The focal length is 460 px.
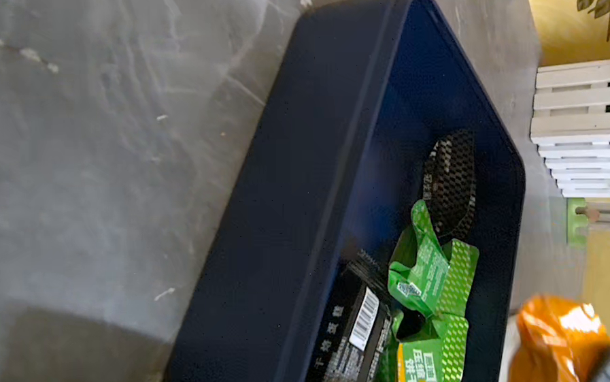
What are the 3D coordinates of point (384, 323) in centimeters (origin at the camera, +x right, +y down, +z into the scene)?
(4.4, 6.8, 24.6)

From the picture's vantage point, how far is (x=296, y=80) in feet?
0.661

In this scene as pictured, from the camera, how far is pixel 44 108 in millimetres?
153

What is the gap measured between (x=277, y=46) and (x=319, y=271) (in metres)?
0.105

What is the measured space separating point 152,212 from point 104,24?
0.191 ft

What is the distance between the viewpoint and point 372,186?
263mm

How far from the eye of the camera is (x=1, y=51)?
0.146 meters

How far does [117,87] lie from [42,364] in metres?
0.080

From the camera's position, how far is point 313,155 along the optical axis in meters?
0.176

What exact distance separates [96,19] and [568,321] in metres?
0.191

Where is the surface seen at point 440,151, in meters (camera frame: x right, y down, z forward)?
(0.091, -0.025, 0.292)

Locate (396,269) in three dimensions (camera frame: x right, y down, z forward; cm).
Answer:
(5.3, 4.2, 25.9)

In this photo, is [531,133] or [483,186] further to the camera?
[531,133]

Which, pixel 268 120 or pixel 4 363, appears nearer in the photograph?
pixel 4 363

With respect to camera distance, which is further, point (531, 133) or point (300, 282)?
point (531, 133)

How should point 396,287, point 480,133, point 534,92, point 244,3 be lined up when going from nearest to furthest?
point 244,3, point 396,287, point 480,133, point 534,92

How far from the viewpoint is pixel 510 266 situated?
0.947 feet

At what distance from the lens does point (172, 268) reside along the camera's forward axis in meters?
0.181

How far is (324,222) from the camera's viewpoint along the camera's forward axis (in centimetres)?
16.0

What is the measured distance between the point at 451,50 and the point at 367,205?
0.093 metres

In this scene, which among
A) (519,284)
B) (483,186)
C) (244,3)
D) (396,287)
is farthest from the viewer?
(519,284)

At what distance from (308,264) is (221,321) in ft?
0.126

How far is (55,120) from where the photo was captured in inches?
6.11
